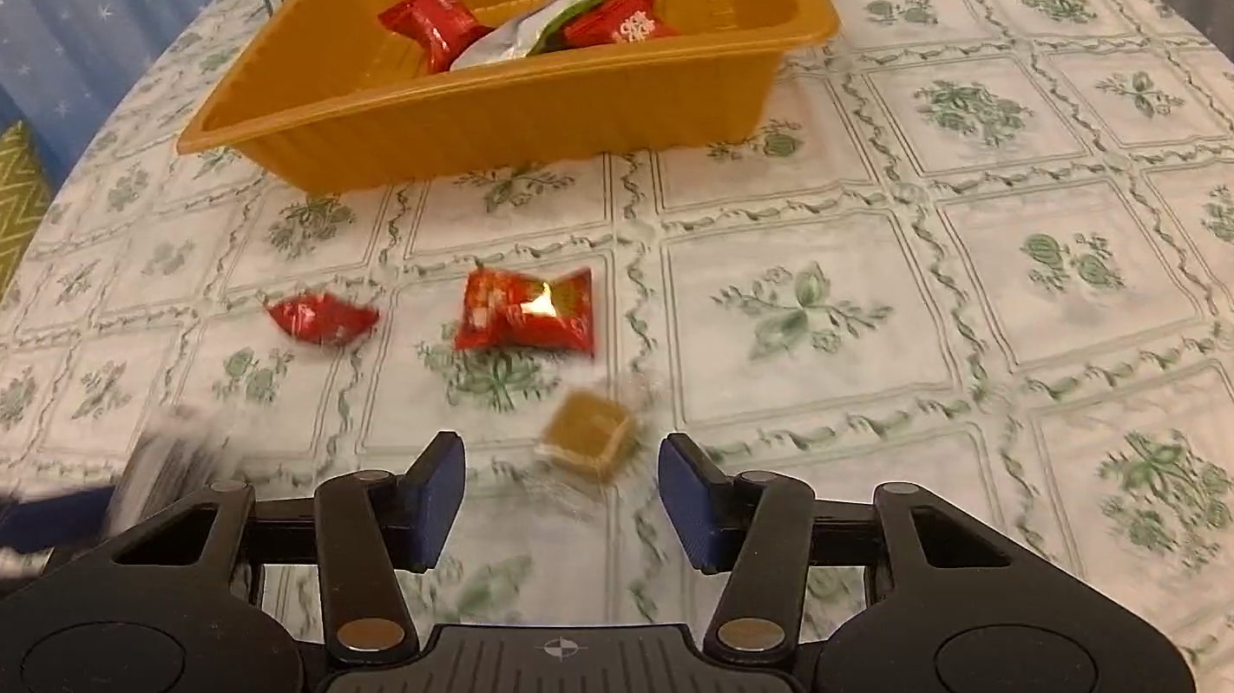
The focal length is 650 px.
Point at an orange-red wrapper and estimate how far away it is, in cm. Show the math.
Pixel: (510, 308)
Opposite edges: (463, 306), (592, 312)
Apparent size = √((592 − 463)² + (312 − 306)²) = 129 px
Actual size ≈ 4.2 cm
Distance from the camera = focal length × actual size ÷ apparent size = 650 × 4.2 ÷ 129 = 21.2 cm
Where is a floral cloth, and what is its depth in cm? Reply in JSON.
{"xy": [968, 269], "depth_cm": 17.7}
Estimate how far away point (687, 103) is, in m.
0.22
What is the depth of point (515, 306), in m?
0.19
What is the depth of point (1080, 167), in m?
0.19
